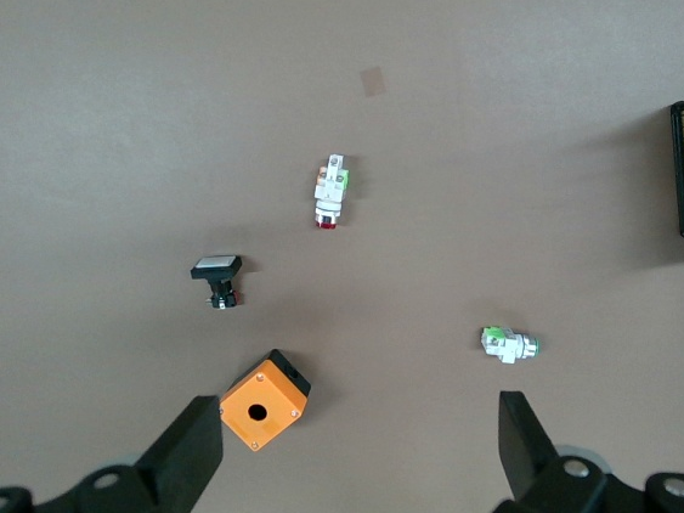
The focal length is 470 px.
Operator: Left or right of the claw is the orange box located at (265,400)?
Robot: Hmm, left.
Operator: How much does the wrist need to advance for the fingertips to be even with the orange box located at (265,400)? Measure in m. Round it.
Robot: Around 0.35 m to go.
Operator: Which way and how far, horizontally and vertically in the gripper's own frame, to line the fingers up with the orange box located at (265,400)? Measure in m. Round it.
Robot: It's 0.13 m left and 0.16 m down in the gripper's frame.
